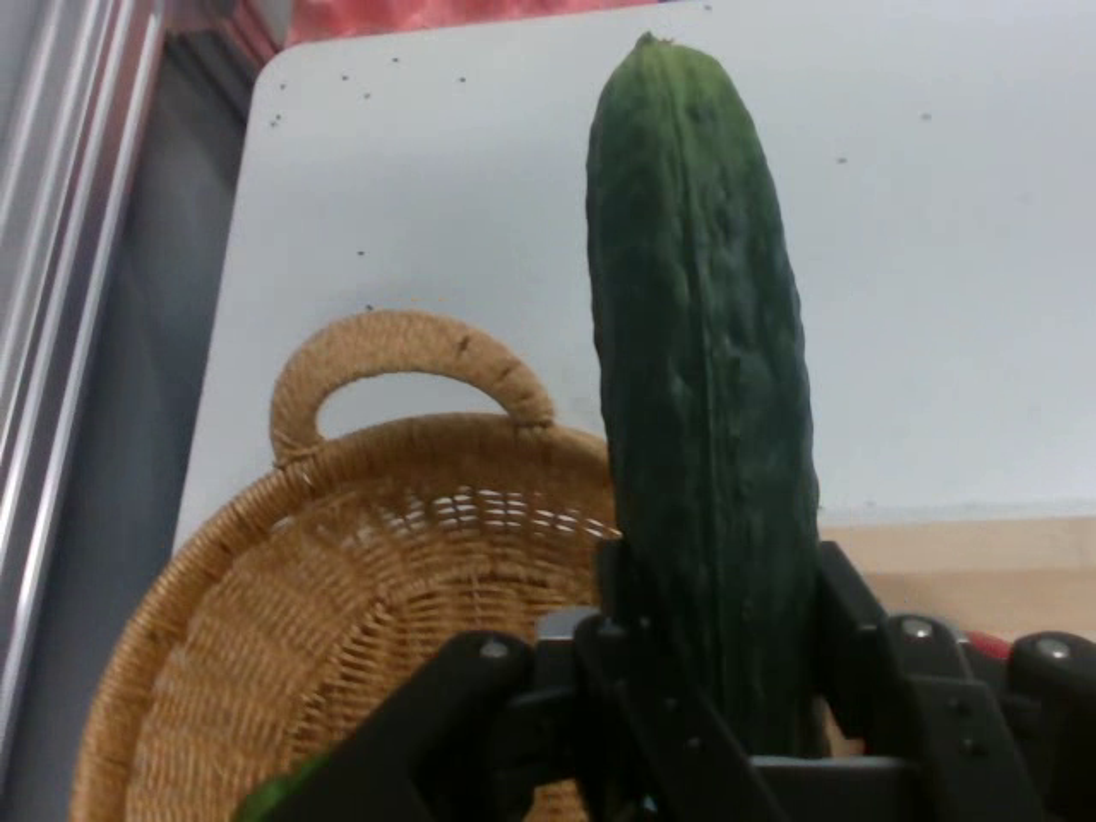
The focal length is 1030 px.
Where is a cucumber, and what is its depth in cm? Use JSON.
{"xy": [697, 329], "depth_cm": 14.8}
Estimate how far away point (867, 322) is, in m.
0.457
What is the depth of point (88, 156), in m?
0.496
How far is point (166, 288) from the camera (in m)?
0.555
